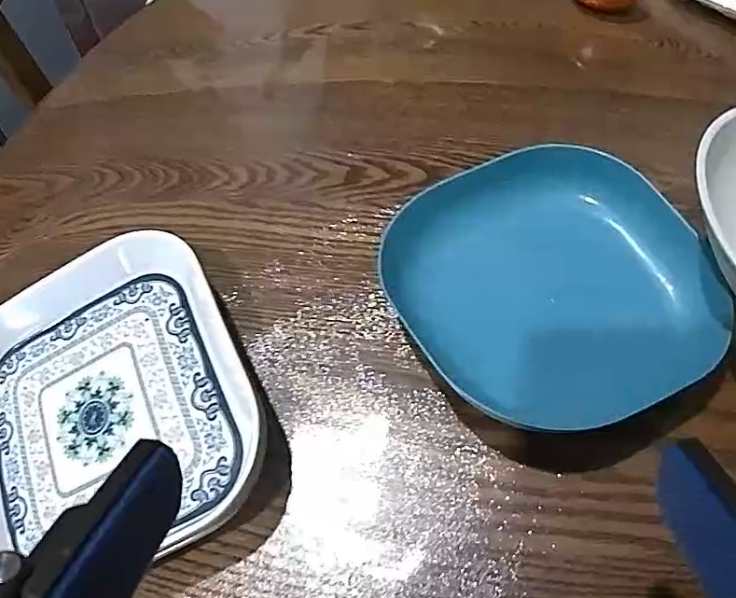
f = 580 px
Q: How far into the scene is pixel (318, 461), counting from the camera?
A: 8.4 inches
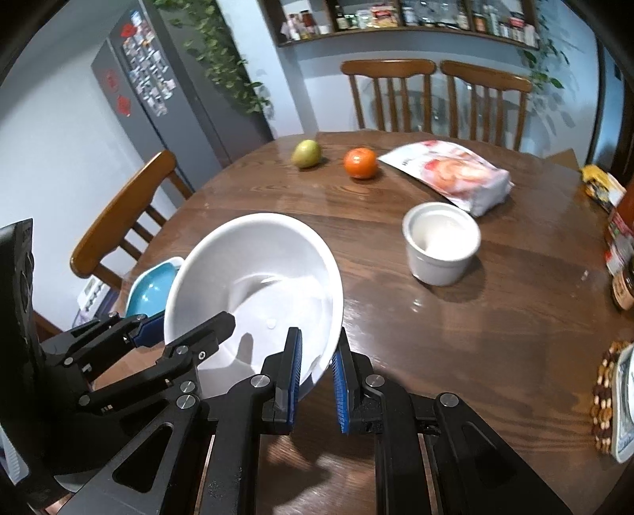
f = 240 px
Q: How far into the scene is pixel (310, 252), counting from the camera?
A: 5.3 inches
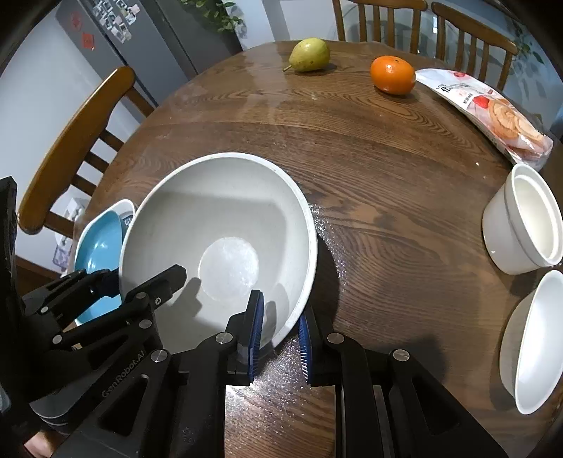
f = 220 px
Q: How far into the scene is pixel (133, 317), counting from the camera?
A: 3.7 inches
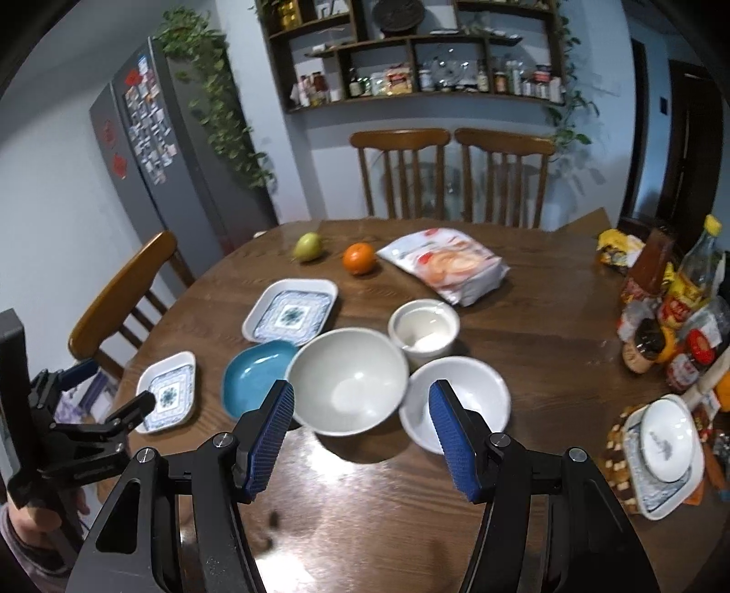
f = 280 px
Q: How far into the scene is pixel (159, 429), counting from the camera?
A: 12.8 inches
